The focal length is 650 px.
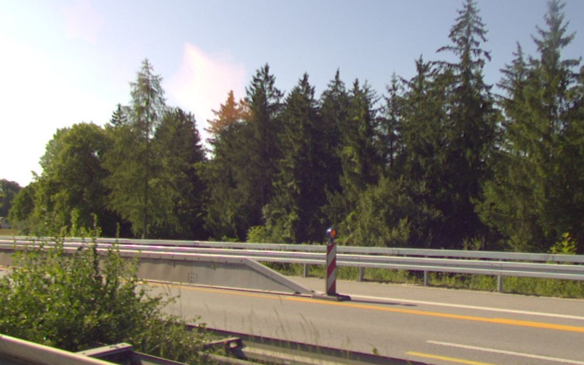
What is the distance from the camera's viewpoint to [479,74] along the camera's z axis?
158 ft

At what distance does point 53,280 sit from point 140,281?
278 centimetres

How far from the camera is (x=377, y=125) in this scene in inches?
2009

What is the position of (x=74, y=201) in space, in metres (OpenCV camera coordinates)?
(-26.43, 2.20, 78.32)

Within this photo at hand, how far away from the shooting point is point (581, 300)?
13.8 metres

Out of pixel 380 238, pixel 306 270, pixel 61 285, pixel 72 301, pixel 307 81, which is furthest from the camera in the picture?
pixel 307 81

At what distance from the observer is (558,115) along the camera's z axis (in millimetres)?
40532

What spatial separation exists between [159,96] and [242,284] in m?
19.6

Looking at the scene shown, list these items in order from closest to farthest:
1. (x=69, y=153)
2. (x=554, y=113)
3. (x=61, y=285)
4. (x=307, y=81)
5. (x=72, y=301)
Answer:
(x=72, y=301), (x=61, y=285), (x=554, y=113), (x=307, y=81), (x=69, y=153)

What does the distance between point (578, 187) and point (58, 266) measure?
1245 inches

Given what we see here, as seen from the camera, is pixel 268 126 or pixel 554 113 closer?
pixel 554 113

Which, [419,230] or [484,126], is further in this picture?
[484,126]

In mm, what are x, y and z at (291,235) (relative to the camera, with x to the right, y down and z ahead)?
(-116, 4358, 55334)

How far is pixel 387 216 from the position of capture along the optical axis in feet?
145

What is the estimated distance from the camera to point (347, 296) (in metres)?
14.5

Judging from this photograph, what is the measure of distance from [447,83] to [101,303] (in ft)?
123

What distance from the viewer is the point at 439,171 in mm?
45938

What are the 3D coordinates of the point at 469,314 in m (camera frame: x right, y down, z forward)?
(3.15, 2.28, 11.61)

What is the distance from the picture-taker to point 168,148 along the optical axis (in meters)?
33.4

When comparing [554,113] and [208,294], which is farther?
[554,113]

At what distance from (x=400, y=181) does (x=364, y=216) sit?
10.9ft

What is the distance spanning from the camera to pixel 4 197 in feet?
145

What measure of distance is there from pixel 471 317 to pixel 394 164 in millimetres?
36635
